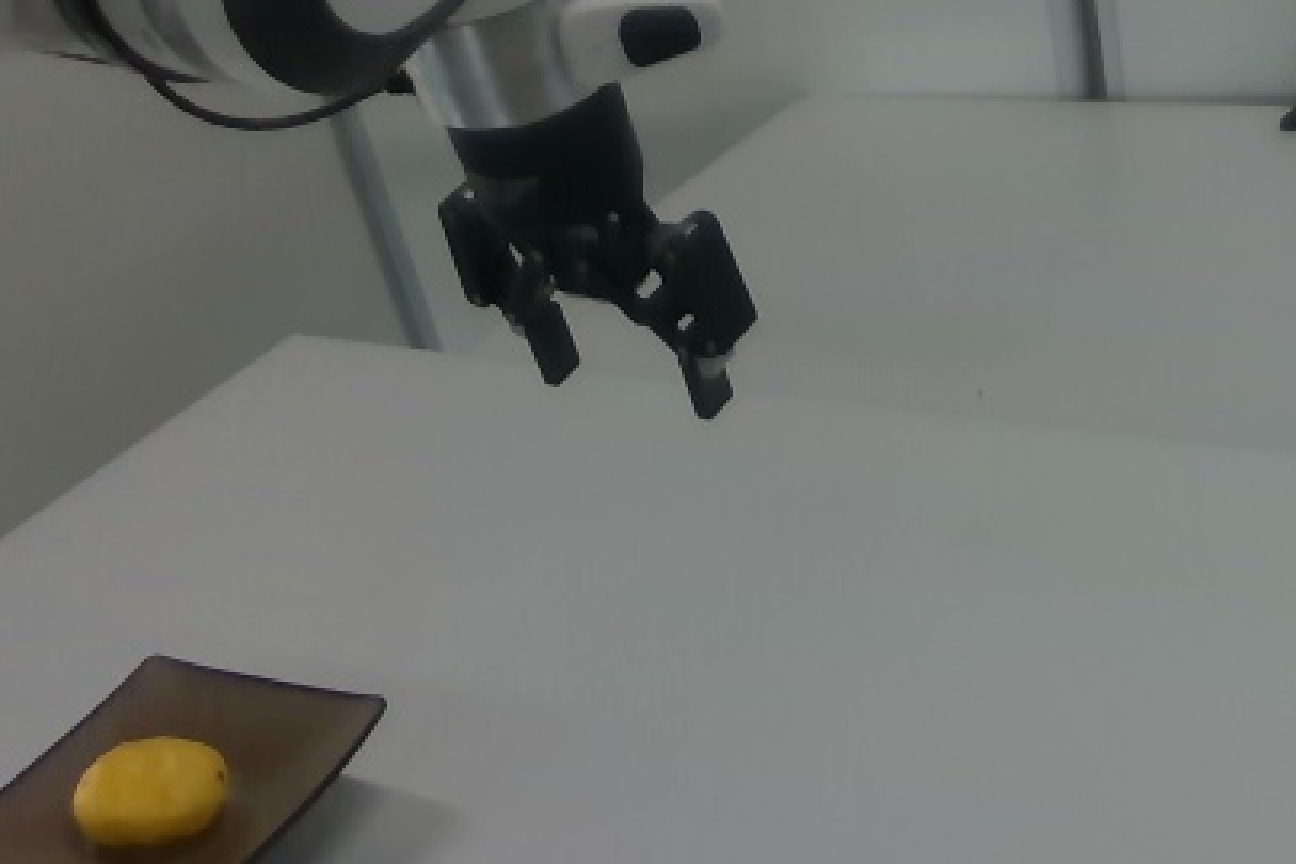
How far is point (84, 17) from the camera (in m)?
0.702
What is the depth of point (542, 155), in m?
0.798
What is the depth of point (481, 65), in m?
0.762
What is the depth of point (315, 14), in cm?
66.1
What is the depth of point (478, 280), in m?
0.907
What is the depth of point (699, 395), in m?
0.885
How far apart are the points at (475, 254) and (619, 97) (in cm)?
12.2
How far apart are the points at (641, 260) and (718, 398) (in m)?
0.077
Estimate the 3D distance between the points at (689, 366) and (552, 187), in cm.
10.8
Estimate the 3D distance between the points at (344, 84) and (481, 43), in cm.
7.8
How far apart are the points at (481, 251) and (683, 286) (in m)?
0.122
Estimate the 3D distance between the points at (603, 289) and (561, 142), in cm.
8.0
